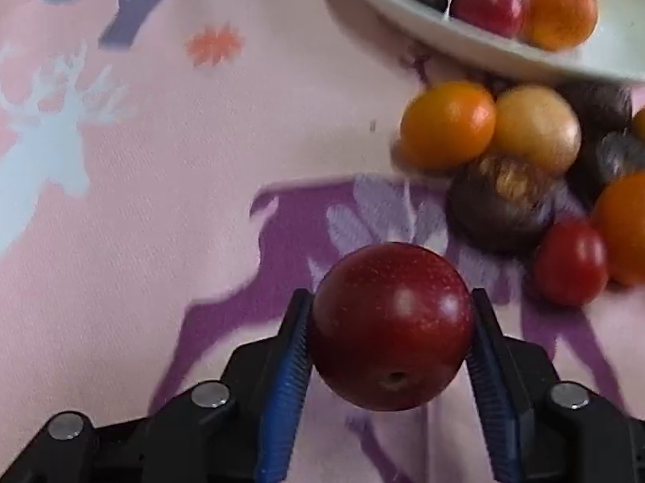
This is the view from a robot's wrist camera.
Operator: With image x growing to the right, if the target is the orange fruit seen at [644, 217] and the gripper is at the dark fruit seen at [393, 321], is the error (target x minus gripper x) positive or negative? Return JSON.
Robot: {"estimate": "positive"}
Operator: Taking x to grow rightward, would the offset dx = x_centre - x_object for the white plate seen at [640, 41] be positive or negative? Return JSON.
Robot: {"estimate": "negative"}
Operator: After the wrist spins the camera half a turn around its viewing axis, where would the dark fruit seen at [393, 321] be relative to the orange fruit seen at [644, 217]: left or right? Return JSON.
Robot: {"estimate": "right"}
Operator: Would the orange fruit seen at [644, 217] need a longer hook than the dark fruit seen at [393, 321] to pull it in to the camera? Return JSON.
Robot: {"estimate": "yes"}
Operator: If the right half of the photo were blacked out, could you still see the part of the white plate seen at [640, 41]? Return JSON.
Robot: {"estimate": "no"}
